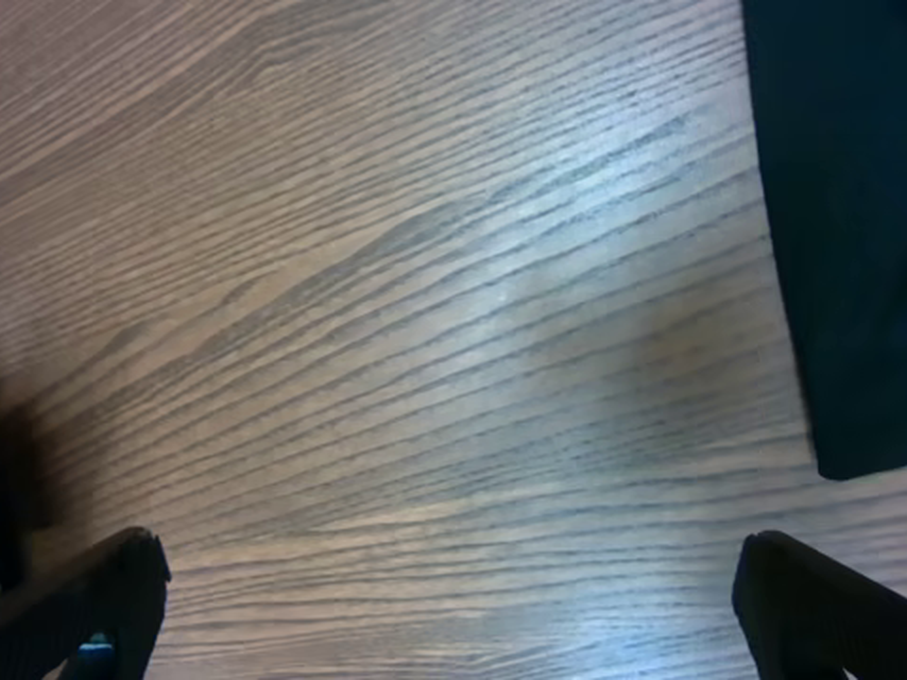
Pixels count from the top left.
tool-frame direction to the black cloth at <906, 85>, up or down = up
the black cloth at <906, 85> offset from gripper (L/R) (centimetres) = right by 14.5
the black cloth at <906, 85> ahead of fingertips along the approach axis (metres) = 0.139
